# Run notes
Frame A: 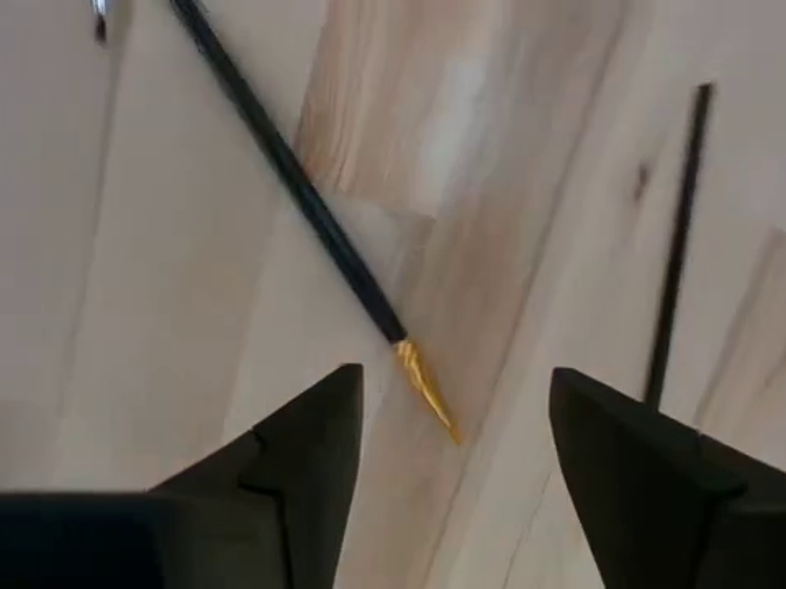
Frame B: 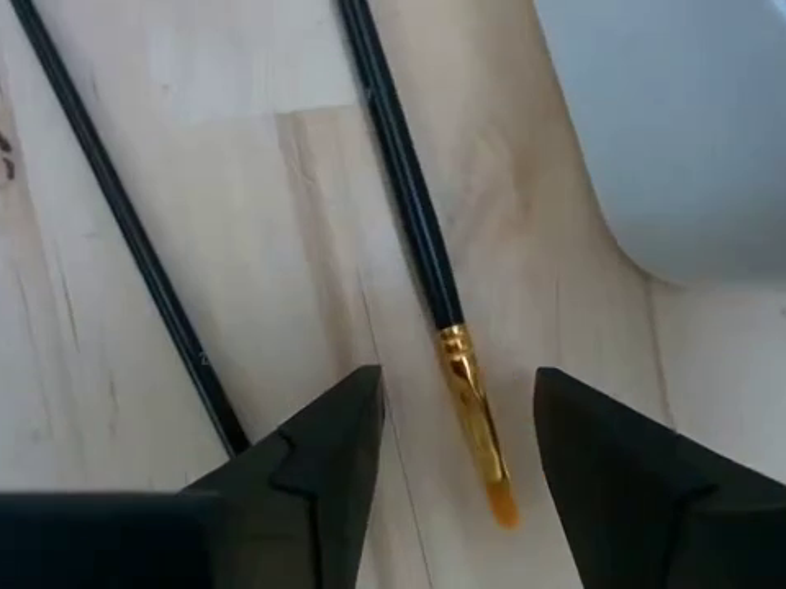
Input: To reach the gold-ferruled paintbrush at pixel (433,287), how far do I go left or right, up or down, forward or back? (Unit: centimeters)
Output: left: 1 cm, up: 2 cm, forward: 1 cm
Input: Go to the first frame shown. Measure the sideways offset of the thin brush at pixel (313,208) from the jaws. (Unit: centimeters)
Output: left: 4 cm
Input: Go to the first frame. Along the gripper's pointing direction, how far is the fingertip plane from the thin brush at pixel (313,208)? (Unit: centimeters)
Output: 5 cm
